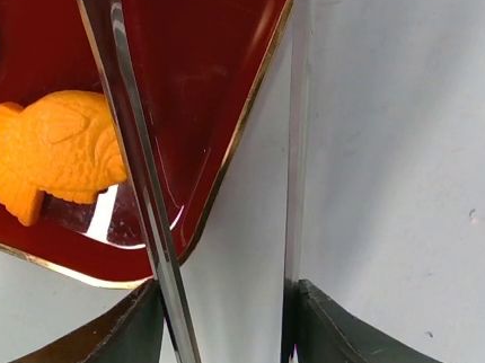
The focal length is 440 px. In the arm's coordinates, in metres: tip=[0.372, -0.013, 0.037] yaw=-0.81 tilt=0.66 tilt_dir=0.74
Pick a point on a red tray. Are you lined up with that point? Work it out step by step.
Red tray: at (204, 24)
Where the gripper would land if lowered vertically: (227, 269)
Offset right in the picture ~ -0.007 m
Offset up in the picture ~ 0.085 m
Picture right, in the arm's axes = (cos(yaw), sin(yaw)) = (cos(-0.81), sin(-0.81)) = (0.689, -0.724)
Picture up, in the arm's axes = (-sin(yaw), cos(yaw)) = (0.724, 0.689)
Move = offset right * picture right + offset up * picture up = -0.007 * (0.689, -0.724) + 0.085 * (0.724, 0.689) = (0.057, 0.064) m
New position = tip + move = (0.372, -0.013) + (0.057, 0.064) = (0.429, 0.051) m
Length of the move = sqrt(0.057**2 + 0.064**2) = 0.086 m
Lined up (within 0.02 m)? 0.086 >= 0.02, so no
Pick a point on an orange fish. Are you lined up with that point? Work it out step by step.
Orange fish: at (56, 148)
Where the gripper would land if lowered vertically: (227, 269)
Offset right in the picture ~ -0.052 m
Offset up in the picture ~ 0.047 m
Picture right, in the arm's axes = (cos(yaw), sin(yaw)) = (cos(-0.81), sin(-0.81)) = (0.689, -0.724)
Picture up, in the arm's axes = (-sin(yaw), cos(yaw)) = (0.724, 0.689)
Move = offset right * picture right + offset up * picture up = -0.052 * (0.689, -0.724) + 0.047 * (0.724, 0.689) = (-0.002, 0.070) m
New position = tip + move = (0.372, -0.013) + (-0.002, 0.070) = (0.370, 0.057) m
Length of the move = sqrt((-0.002)**2 + 0.070**2) = 0.070 m
Lined up (within 0.02 m)? 0.070 >= 0.02, so no
